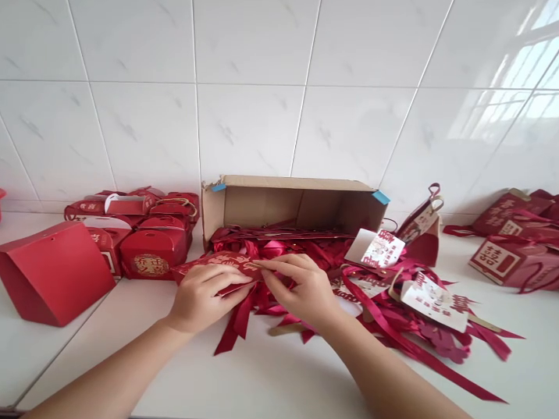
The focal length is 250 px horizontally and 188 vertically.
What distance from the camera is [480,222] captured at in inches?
34.17

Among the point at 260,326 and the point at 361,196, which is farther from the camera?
the point at 361,196

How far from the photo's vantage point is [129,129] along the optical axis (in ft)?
1.956

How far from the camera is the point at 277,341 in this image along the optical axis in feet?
1.043

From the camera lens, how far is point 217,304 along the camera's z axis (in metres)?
0.272

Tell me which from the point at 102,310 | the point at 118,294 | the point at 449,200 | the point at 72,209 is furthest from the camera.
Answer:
the point at 449,200

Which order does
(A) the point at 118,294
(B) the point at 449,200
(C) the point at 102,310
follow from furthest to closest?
(B) the point at 449,200 > (A) the point at 118,294 > (C) the point at 102,310

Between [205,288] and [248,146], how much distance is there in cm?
52.5

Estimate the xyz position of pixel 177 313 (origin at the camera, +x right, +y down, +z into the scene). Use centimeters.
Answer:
(-11.6, 15.8, 25.5)

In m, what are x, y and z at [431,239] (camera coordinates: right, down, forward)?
(0.298, 0.083, 0.558)

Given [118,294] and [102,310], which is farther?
[118,294]

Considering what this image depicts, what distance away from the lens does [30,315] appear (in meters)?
0.271

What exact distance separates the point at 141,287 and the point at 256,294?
20.4 centimetres

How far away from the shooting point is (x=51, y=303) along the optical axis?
260 mm

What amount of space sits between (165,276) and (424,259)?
527mm

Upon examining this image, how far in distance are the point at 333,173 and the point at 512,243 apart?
1.327 feet

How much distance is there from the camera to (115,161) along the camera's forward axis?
63.3 cm

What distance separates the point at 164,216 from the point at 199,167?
0.258 metres

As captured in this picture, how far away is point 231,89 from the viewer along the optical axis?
1.949 feet

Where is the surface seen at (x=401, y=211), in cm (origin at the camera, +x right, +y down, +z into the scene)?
(36.2, 1.3, 83.5)

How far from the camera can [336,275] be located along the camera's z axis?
457mm

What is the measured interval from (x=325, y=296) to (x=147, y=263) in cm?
29.6

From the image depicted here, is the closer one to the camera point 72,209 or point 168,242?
point 168,242
